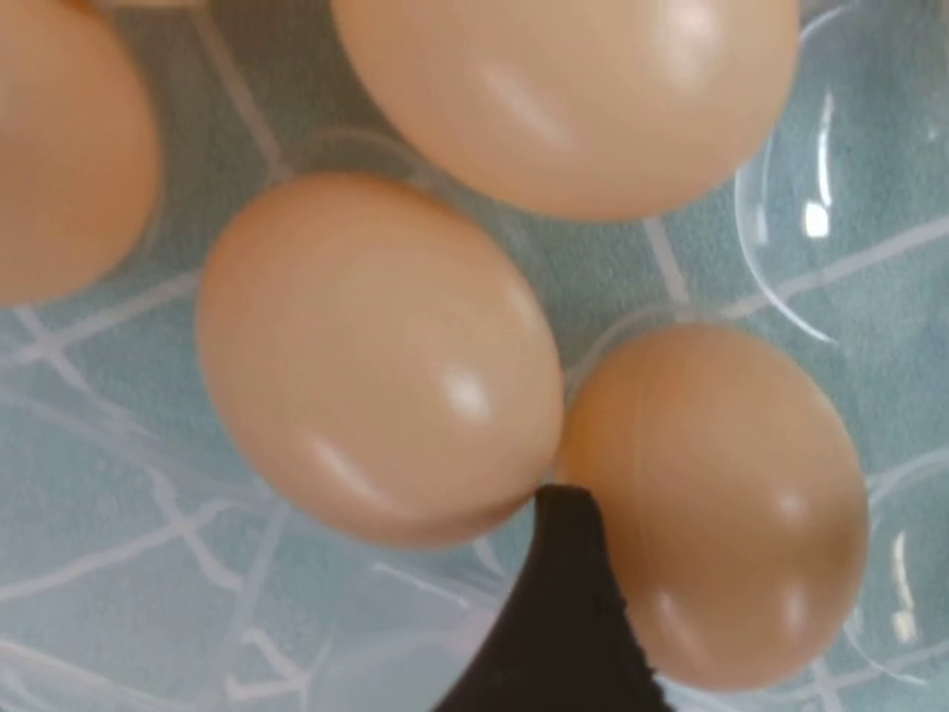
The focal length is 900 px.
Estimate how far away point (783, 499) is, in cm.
11.5
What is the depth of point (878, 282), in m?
0.15
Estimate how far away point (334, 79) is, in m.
0.14
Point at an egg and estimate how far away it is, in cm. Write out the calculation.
Position in the image: (716, 460)
Edge pixels: (643, 337), (807, 663)
Apparent size = sqrt((807 - 643)^2 + (663 - 337)^2) = 365 px
True size ≈ 4.9 cm
Distance = focal length * true size / apparent size = 900 * 4.9 / 365 = 12.1 cm
